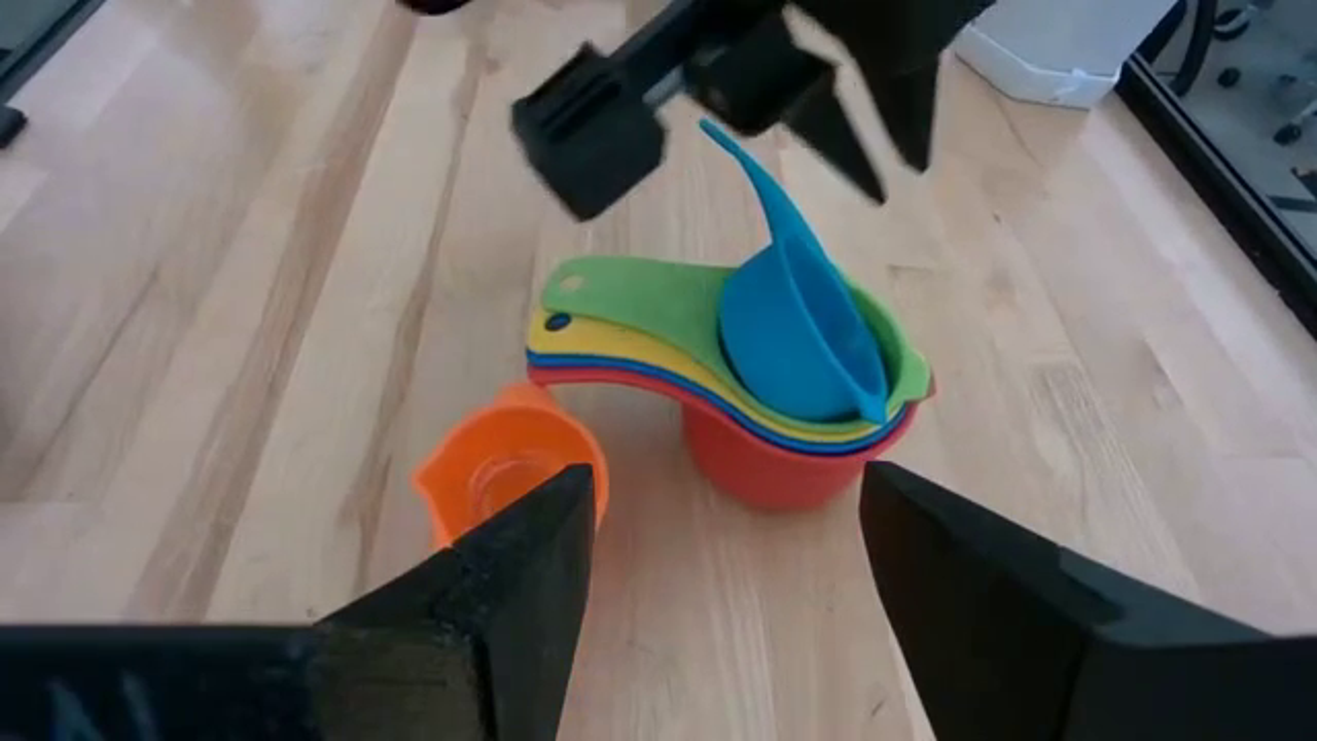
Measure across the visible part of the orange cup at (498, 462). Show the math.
Physical span: about 6.2 cm
Edges: (415, 476), (600, 447)
Span in the image = sqrt((600 - 415)^2 + (476 - 447)^2) = 187 px
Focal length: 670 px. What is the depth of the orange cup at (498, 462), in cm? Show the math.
Distance from the camera = focal length * physical span / span in the image = 670 * 6.2 / 187 = 22.2 cm
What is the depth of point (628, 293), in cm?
24.0
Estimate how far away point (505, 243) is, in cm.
33.1
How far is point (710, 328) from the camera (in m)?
0.231
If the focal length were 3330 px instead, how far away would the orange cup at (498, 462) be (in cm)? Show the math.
Distance from the camera = focal length * physical span / span in the image = 3330 * 6.2 / 187 = 110.4 cm
